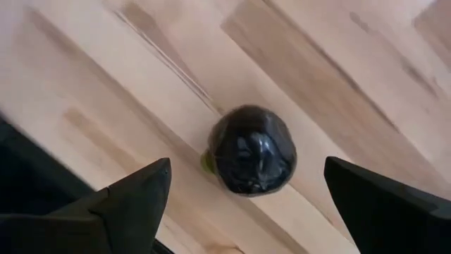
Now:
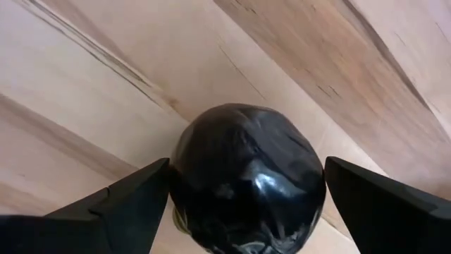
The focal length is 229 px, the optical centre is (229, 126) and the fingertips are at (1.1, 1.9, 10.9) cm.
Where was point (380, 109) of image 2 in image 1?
[361, 130]
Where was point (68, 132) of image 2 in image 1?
[160, 121]
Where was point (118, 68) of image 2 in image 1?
[194, 88]
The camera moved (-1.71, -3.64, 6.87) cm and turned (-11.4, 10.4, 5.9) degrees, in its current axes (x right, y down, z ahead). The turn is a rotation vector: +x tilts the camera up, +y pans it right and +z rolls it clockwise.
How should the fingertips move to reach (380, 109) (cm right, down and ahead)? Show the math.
Same point in image 1: (361, 130)
Lens distortion: small
Corrected for the turn = (361, 130) rotated by (11.4, -10.4, -5.9) degrees = (310, 75)
Disparity in x = 310 - 380 = -70 px
Pixels from centre = 310 - 229 = 81 px
Depth = (focal length * move right - pixels from centre * move ahead) / disparity = (229 * (-1.71) - 81 * 6.87) / (-70) = (-391.59 - 556.47) / (-70) = -948.06 / (-70) = 13.5 cm
Right of the camera = (x - centre x) * depth / focal length = (380 - 229) * 13.5 / 229 = 8.9 cm
Down from the camera = (y - centre y) * depth / focal length = (109 - 126) * 13.5 / 229 = -1.0 cm
From the fingertips = (right, down, depth) - fingertips = (8.9, -1.0, 13.5) - (1.1, 1.9, 10.9) = (7.8, -2.9, 2.6) cm
Is that point where the fingertips would close? no
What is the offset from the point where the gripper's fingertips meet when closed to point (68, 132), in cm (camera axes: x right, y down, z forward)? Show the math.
Same point in image 1: (160, 121)
Lens distortion: small
Corrected for the turn = (160, 121) rotated by (11.4, -10.4, -5.9) degrees = (107, 83)
Disparity in y = 83 - 132 = -49 px
Pixels from centre = 83 - 126 = -43 px
Depth = (focal length * move down - pixels from centre * move ahead) / disparity = (229 * (-3.64) - (-43) * 6.87) / (-49) = (-833.56 - (-295.41)) / (-49) = -538.15 / (-49) = 11.0 cm
Right of the camera: about -7.9 cm
Down from the camera: about 0.3 cm
From the fingertips = (right, down, depth) - fingertips = (-7.9, 0.3, 11.0) - (1.1, 1.9, 10.9) = (-9.0, -1.6, 0.1) cm
Is that point where the fingertips would close? no
